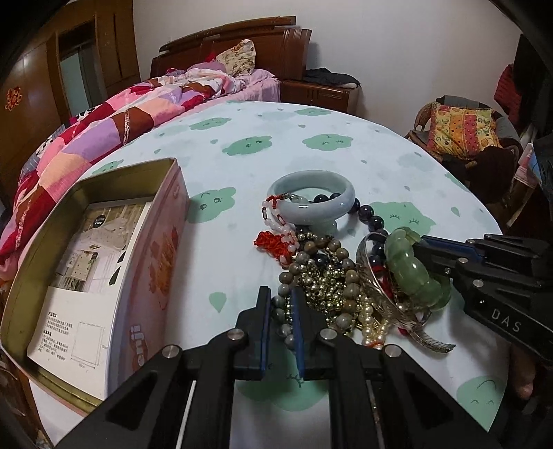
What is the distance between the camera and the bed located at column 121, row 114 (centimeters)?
Roughly 64.5 cm from the viewpoint.
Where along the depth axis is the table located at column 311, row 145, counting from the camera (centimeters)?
The depth is 26.0 cm.
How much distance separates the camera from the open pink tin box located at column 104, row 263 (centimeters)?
Depth: 14.1 cm.
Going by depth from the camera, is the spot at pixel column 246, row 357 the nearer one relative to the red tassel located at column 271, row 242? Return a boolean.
True
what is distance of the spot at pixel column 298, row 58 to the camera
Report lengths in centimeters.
Somewhere near 120.4 cm.
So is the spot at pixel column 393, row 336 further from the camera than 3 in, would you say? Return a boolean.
True
